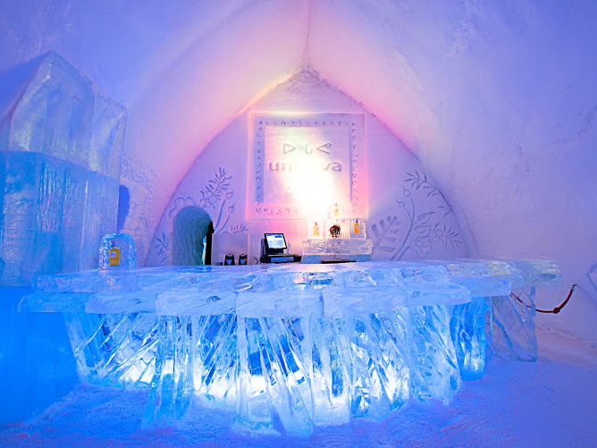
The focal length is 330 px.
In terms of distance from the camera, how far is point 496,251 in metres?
4.06

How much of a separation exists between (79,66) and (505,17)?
294cm

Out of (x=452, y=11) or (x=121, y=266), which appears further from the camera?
(x=452, y=11)

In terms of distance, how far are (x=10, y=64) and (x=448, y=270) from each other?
8.13 ft

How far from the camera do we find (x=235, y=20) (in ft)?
10.2

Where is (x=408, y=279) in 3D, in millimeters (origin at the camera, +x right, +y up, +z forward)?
(583, -294, 1808)

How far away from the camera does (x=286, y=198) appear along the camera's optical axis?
4575 mm

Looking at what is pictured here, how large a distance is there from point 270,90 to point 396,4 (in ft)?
6.71

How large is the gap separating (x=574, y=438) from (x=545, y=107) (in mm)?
2351

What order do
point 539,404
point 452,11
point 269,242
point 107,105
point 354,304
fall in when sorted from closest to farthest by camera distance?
point 354,304 < point 539,404 < point 107,105 < point 452,11 < point 269,242

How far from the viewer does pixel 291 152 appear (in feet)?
15.3

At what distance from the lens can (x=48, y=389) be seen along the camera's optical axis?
1666 mm

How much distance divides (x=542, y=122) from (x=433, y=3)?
1344mm

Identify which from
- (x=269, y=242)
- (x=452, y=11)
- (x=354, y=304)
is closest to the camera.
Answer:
(x=354, y=304)

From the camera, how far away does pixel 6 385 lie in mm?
1556

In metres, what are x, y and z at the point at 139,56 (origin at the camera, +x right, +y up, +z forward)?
(-1.18, 1.24, 2.43)

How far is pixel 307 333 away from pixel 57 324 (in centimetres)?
133

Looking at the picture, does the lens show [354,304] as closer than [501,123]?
Yes

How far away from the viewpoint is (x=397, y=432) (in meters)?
1.52

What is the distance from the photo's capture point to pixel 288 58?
432 cm

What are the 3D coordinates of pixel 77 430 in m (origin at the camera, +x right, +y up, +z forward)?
(-1.00, -0.93, 1.47)

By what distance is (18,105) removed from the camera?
1592 mm

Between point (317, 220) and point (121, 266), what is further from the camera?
point (317, 220)
